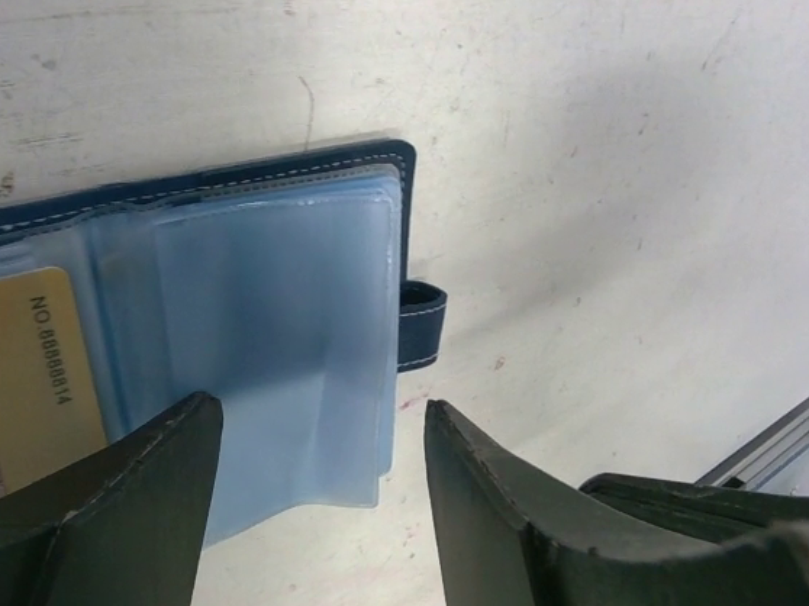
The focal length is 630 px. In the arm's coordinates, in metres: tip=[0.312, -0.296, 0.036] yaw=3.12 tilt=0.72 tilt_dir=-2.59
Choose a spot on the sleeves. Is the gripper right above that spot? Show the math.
Sleeves: at (267, 360)
Spot straight below the gripper: (286, 381)
Error right in the image ≈ -0.005 m
Error up in the image ≈ 0.008 m
Image right, in the arm's axes = (cos(yaw), sin(yaw)) = (cos(3.12), sin(3.12)) = (-1.000, 0.022)
Image up, in the arm's axes = (-sin(yaw), cos(yaw)) = (-0.022, -1.000)
Move = error right · image right + error up · image up = -0.005 · (-1.000, 0.022) + 0.008 · (-0.022, -1.000) = (0.005, -0.008) m
Goal = tip + move = (0.312, -0.296) + (0.005, -0.008) = (0.317, -0.304) m
Distance to move = √(0.005² + (-0.008)²) = 0.009 m
Lined up (within 0.02 m)? 0.009 < 0.02, so yes
